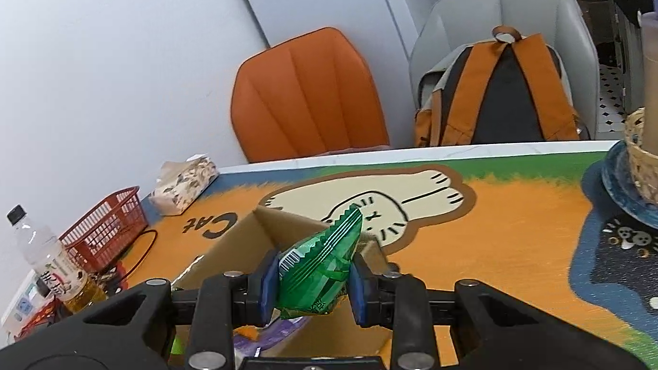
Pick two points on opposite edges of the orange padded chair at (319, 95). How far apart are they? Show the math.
Actual size ≈ 47.1 cm
Edges: (230, 117), (374, 83)
Apparent size = √((374 − 230)² + (117 − 83)²) = 148 px
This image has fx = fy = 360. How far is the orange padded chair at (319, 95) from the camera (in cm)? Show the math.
Depth = focal length × actual size / apparent size = 360 × 47.1 / 148 = 114.6 cm
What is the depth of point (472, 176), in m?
0.42
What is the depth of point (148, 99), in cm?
91.9
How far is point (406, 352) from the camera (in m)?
0.06
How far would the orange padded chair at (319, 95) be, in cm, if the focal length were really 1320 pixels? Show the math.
Depth = focal length × actual size / apparent size = 1320 × 47.1 / 148 = 420.1 cm
